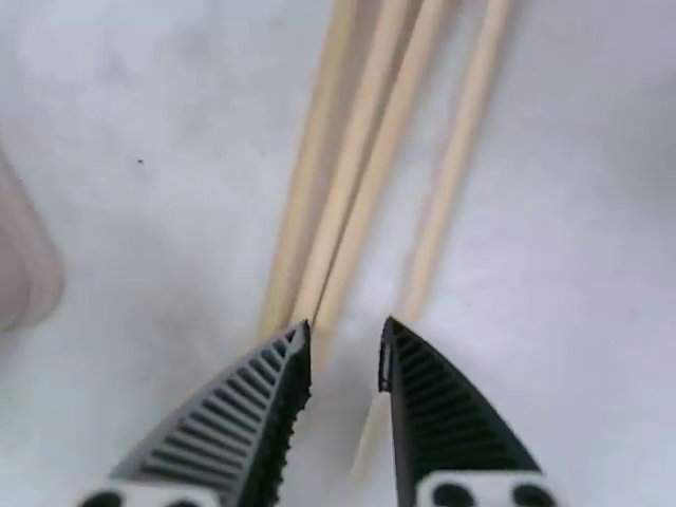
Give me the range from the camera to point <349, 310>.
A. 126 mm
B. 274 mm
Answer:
A
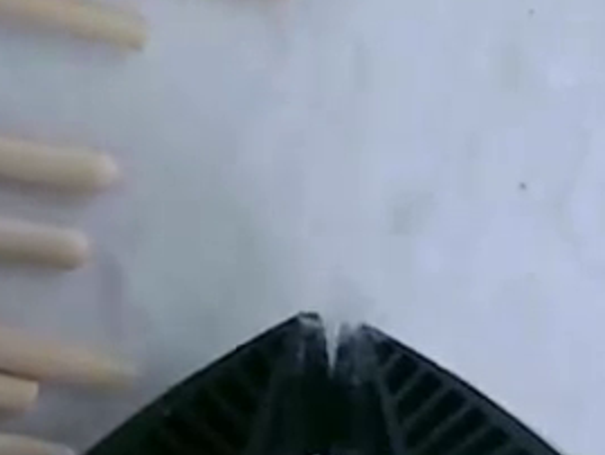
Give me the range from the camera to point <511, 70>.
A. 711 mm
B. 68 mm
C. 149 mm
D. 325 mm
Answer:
C
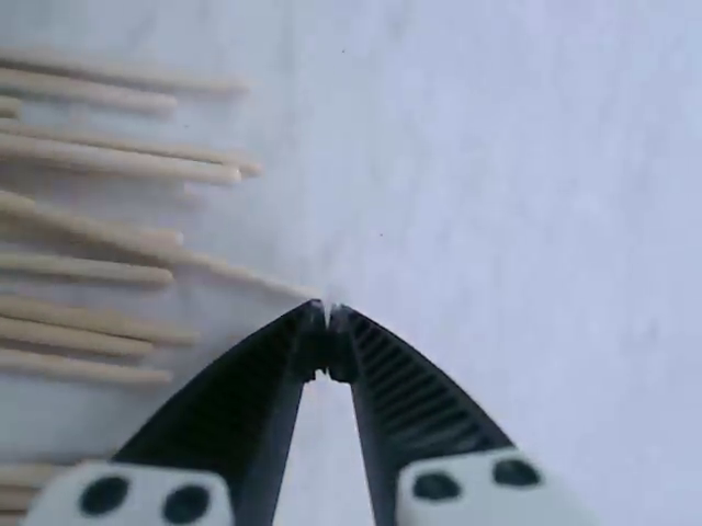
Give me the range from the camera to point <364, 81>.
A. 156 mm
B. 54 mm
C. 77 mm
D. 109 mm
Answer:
A
